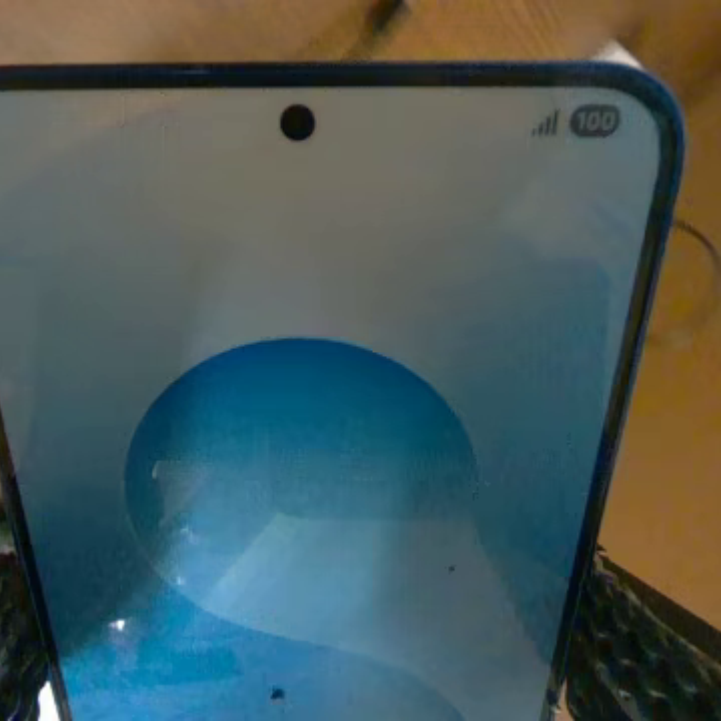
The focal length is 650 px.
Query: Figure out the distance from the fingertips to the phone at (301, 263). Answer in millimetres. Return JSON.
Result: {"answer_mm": 51}
